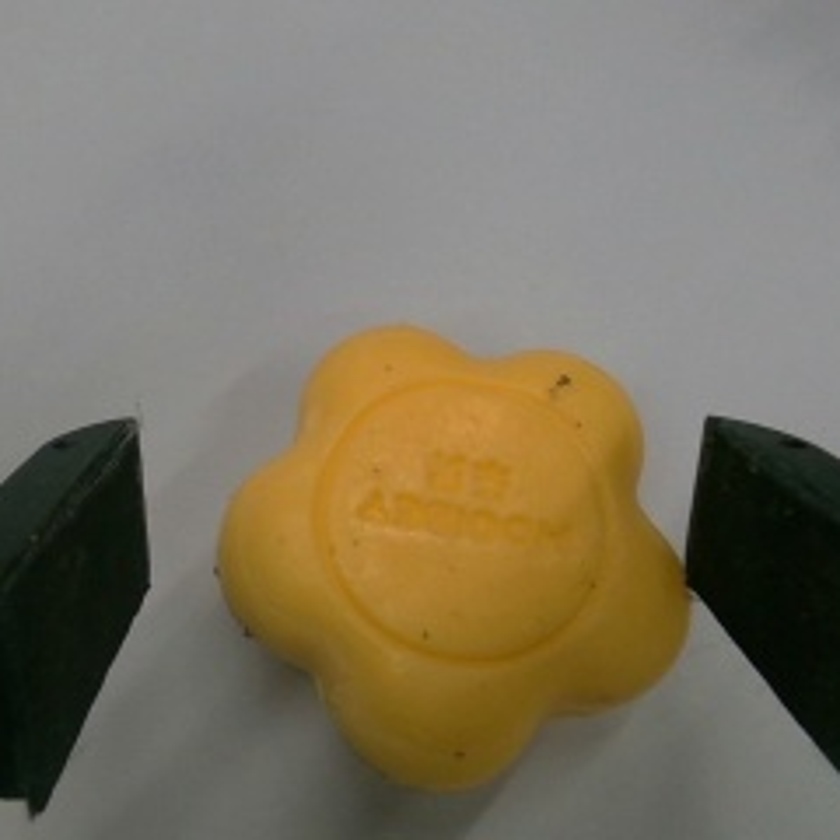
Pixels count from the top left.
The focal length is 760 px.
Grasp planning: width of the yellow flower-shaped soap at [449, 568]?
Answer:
5.9 cm
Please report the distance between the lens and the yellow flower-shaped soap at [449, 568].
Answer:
9.8 cm
